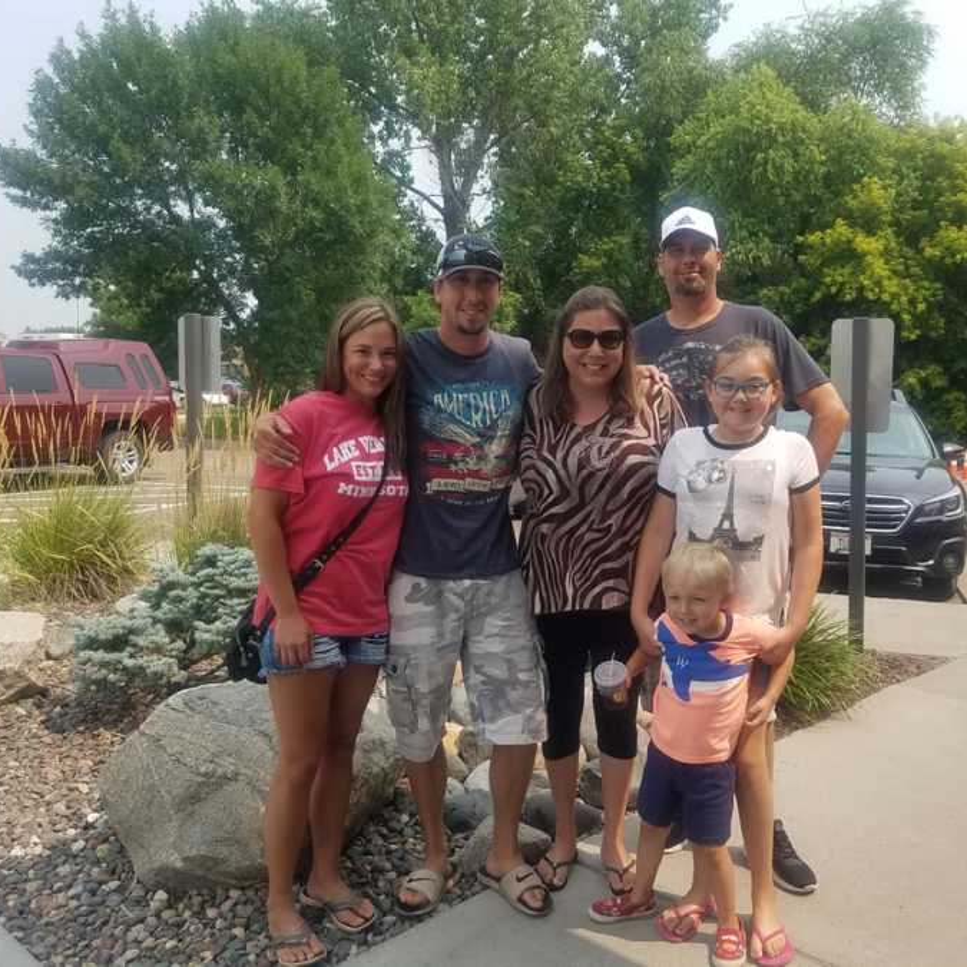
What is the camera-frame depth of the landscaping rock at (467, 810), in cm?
355.8
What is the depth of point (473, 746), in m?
4.090
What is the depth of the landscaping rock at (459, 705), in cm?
437.9
